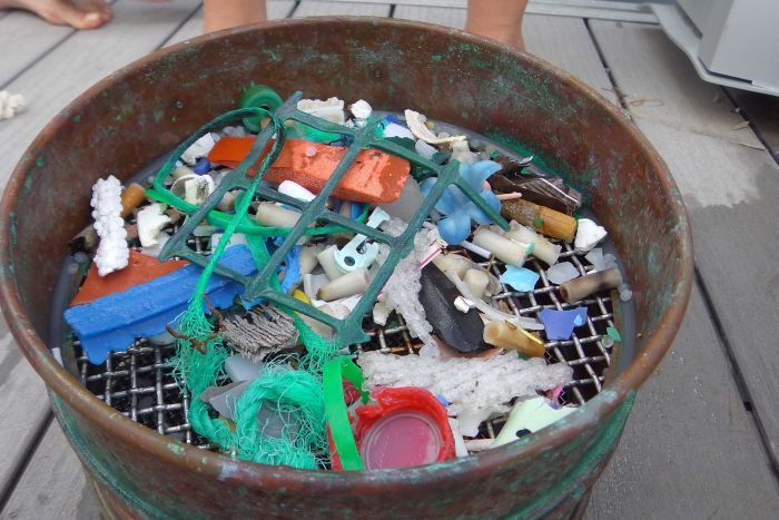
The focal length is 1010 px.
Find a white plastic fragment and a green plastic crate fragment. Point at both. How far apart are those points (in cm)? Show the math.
White plastic fragment: at (464, 379), depth ≈ 33.8 cm
Green plastic crate fragment: at (308, 212), depth ≈ 35.9 cm
Offset in the image plane ≈ 7.8 cm
Depth offset = 35.9 - 33.8 = 2.1 cm
Total distance = sqrt(offset in the image plane^2 + depth offset^2) = sqrt(7.8^2 + 2.1^2) = 8.1 cm
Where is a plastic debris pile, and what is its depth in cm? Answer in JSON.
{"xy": [336, 285], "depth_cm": 35.4}
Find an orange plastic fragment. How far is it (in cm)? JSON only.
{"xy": [319, 168], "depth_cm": 38.3}
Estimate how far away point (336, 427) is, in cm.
30.6
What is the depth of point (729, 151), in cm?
56.2
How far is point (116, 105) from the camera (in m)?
0.380
